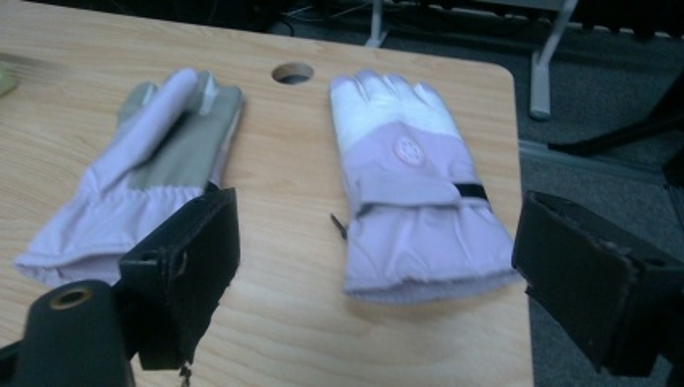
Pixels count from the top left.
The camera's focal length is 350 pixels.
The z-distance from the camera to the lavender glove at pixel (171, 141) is 12 in.
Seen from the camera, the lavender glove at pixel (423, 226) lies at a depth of 9 in.
